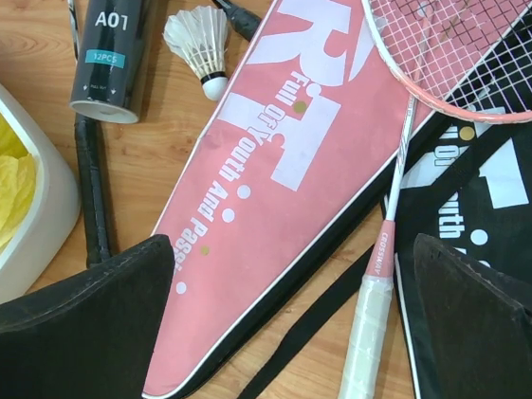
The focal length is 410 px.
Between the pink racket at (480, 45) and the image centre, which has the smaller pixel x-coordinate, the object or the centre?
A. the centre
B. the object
A. the centre
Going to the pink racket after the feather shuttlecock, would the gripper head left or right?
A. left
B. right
B. right
